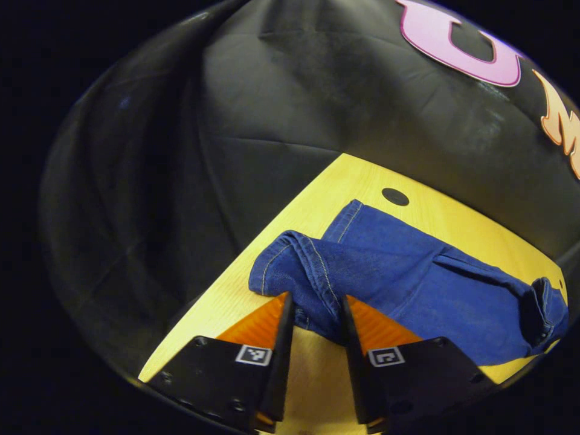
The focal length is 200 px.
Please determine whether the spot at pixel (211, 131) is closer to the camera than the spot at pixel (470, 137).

no

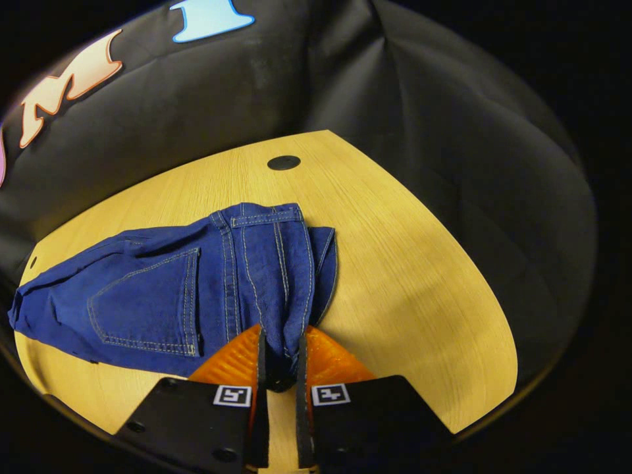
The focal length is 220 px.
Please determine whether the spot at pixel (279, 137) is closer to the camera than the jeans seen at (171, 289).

no

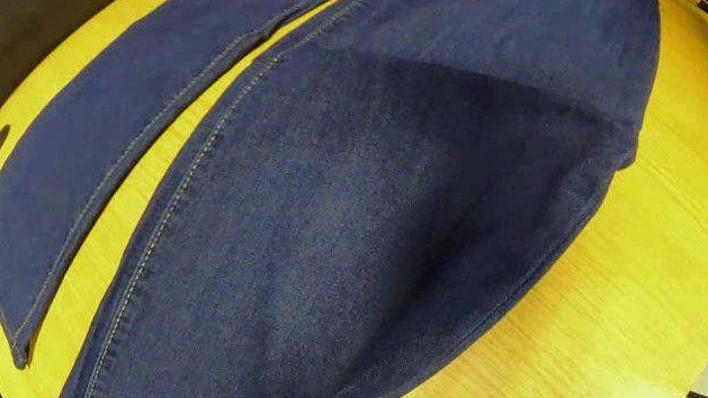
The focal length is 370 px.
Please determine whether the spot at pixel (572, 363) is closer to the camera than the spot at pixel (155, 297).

yes

